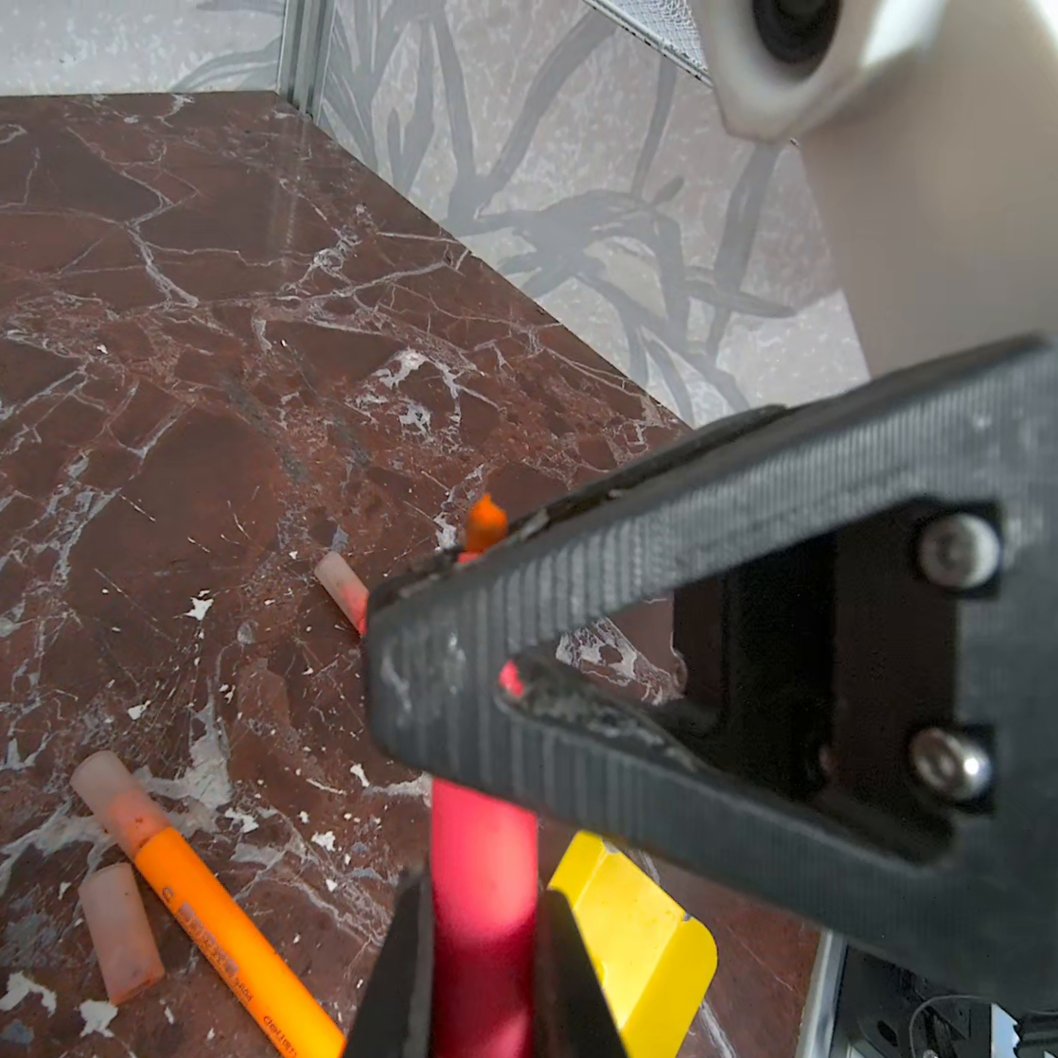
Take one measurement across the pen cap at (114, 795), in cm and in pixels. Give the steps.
Real size ≈ 3.6 cm
Endpoints: (84, 760), (150, 838)
Apparent size = √((150 - 84)² + (838 - 760)²) = 102 px
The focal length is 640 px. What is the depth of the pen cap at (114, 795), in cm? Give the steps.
Distance from the camera = focal length · real size / apparent size = 640 · 3.6 / 102 = 22.6 cm
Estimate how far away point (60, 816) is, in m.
0.221
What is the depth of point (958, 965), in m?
0.068
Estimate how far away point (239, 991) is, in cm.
20.5
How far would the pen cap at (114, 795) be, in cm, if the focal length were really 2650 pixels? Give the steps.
Distance from the camera = focal length · real size / apparent size = 2650 · 3.6 / 102 = 93.5 cm
